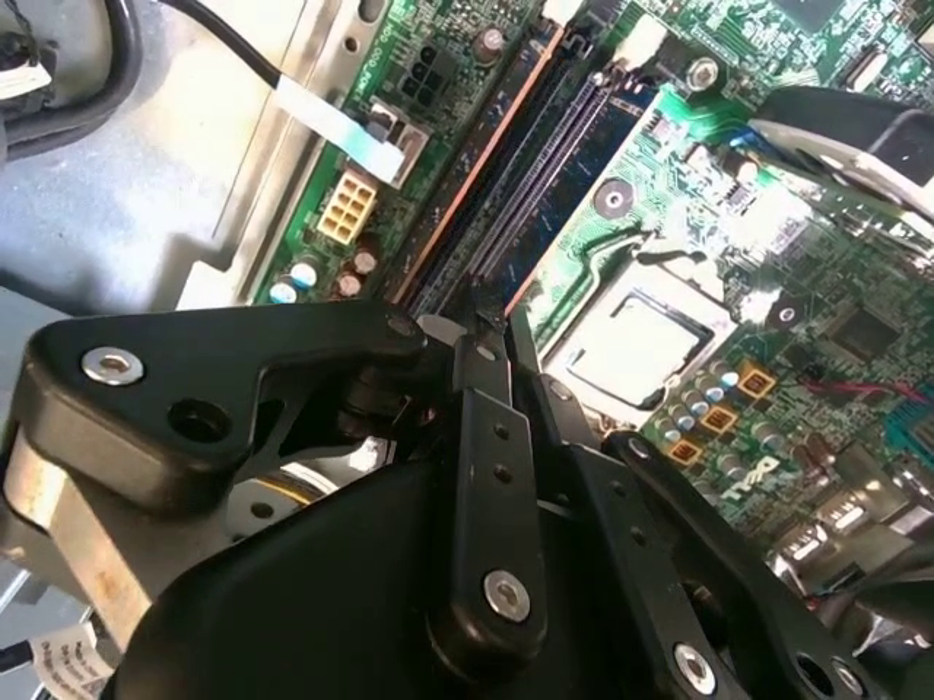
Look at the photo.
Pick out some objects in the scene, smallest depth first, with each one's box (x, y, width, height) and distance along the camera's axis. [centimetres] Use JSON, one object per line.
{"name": "black cable", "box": [159, 0, 123, 89], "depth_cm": 14.2}
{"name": "black cable", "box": [6, 0, 137, 150], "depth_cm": 16.1}
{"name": "black cable", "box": [7, 118, 101, 44], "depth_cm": 17.0}
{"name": "green computer motherboard", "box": [255, 0, 679, 553], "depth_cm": 21.3}

